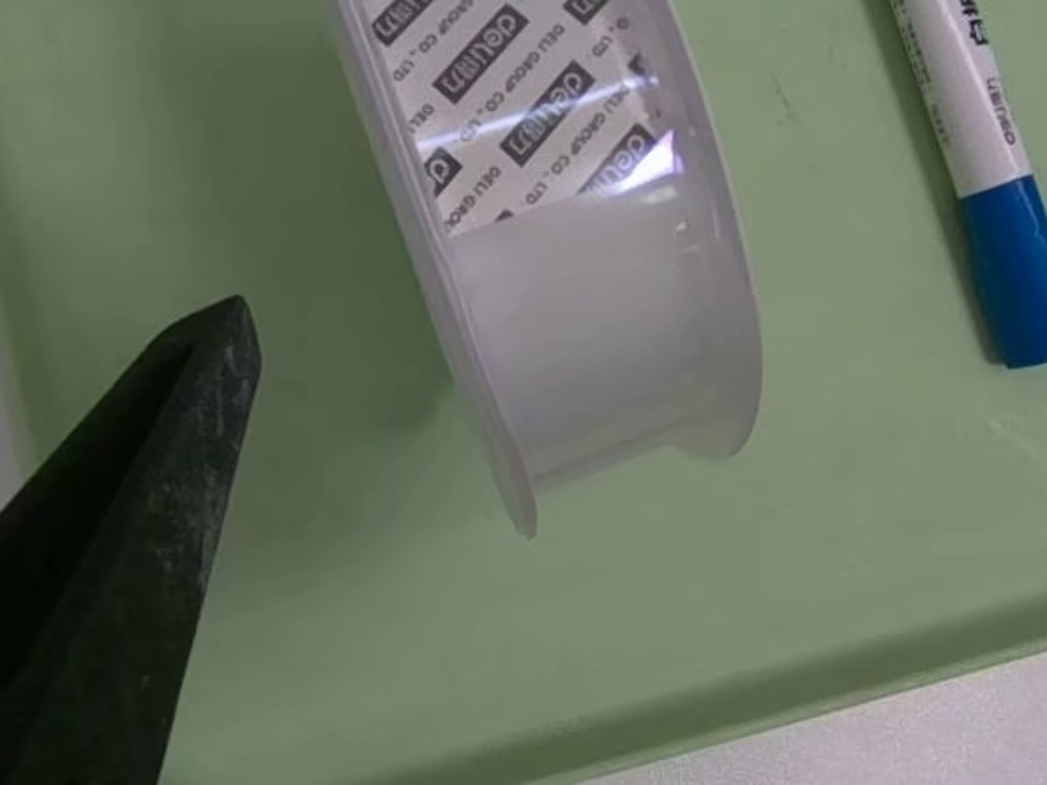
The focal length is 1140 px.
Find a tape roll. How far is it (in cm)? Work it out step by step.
Pixel: (539, 244)
Edges: (391, 200), (702, 93)
Size in the image = √((702 − 391)² + (200 − 93)²) = 329 px
True size ≈ 3.9 cm
Distance from the camera = focal length × true size / size in the image = 1140 × 3.9 / 329 = 13.5 cm
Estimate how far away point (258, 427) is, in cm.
22.3
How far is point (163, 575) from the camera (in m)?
0.094
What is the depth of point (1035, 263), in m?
0.235
